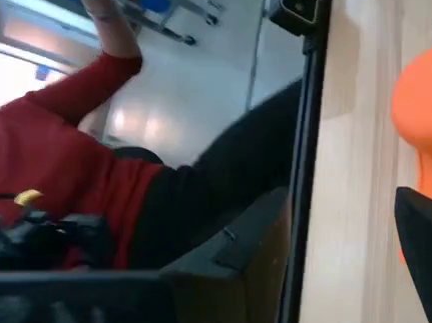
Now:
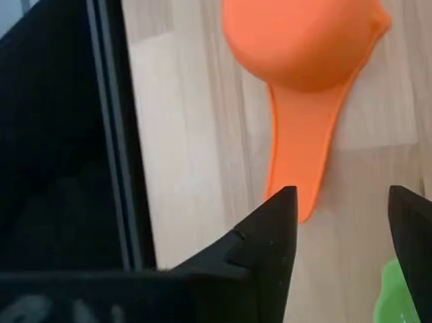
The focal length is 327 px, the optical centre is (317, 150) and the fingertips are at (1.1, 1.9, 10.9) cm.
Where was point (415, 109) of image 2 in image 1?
out of view
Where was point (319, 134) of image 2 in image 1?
out of view
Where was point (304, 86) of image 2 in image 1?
out of view
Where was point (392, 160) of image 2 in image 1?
out of view
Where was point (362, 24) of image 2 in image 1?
out of view
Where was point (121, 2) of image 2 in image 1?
[322, 93]
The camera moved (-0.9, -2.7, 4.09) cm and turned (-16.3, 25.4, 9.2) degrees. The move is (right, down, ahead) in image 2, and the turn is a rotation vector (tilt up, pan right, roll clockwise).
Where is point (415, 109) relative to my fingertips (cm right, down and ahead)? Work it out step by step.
In image 1: out of view, so can't triangulate
Estimated depth ≈ 15.1 cm
Right of the camera = (x - centre x) * depth / focal length = (415 - 317) * 15.1 / 327 = 4.5 cm
Down from the camera = (y - centre y) * depth / focal length = (109 - 150) * 15.1 / 327 = -1.9 cm
From the fingertips = (right, down, depth) - fingertips = (4.5, -1.9, 15.1) - (1.1, 1.9, 10.9) = (3.4, -3.8, 4.2) cm
Between the fingers? no
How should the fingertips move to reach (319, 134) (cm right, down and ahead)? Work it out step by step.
In image 1: out of view, so can't triangulate
Estimated depth ≈ 16.7 cm
Right of the camera = (x - centre x) * depth / focal length = (319 - 317) * 16.7 / 327 = 0.1 cm
Down from the camera = (y - centre y) * depth / focal length = (134 - 150) * 16.7 / 327 = -0.8 cm
From the fingertips = (right, down, depth) - fingertips = (0.1, -0.8, 16.7) - (1.1, 1.9, 10.9) = (-1.0, -2.7, 5.8) cm
Between the fingers? no
